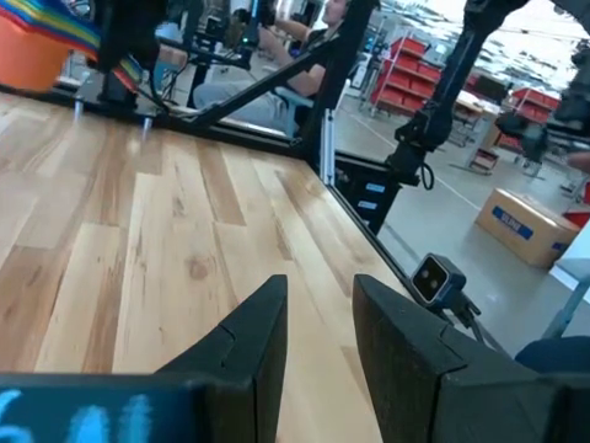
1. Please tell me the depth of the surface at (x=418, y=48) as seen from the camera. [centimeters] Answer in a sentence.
From the viewpoint of this photo, the surface at (x=418, y=48) is 441.7 cm away.
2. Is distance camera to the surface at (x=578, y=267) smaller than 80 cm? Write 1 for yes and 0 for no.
0
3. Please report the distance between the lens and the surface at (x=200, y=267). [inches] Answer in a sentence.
In this image, the depth of the surface at (x=200, y=267) is roughly 15.1 in.
